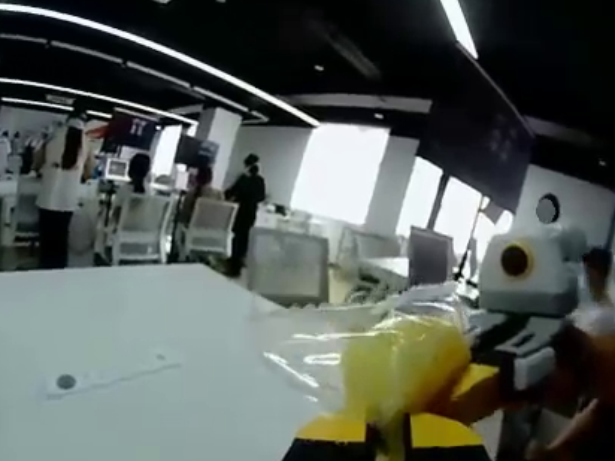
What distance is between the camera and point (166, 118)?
560.3 centimetres

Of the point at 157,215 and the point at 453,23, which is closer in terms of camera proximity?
the point at 453,23

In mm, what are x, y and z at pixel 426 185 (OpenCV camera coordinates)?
(1559, -620, 3995)

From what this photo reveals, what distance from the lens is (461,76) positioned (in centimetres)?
66.1

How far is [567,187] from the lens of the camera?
9.178ft

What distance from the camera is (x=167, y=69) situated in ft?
13.25

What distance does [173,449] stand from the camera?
1.033ft

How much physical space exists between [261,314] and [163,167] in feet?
18.02

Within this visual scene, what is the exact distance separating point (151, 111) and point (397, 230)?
5.03m

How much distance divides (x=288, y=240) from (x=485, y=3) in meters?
1.99

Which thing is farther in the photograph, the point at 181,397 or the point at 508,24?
the point at 508,24

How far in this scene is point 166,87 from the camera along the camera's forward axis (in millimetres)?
4913

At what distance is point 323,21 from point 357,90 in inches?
51.15

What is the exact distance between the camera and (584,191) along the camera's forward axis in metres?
2.66

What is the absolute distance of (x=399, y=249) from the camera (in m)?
3.63

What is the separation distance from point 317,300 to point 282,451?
1139 mm

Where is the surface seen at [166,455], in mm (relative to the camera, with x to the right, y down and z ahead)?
(-205, 270, 301)

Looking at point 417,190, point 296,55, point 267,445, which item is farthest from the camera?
point 417,190

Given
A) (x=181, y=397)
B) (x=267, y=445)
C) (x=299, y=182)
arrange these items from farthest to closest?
(x=299, y=182) > (x=181, y=397) > (x=267, y=445)

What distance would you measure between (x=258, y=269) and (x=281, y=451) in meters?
1.03

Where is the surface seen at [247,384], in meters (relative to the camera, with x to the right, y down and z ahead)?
(-0.121, 0.265, 0.512)

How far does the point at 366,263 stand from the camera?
2228mm

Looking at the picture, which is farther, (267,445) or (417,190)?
(417,190)
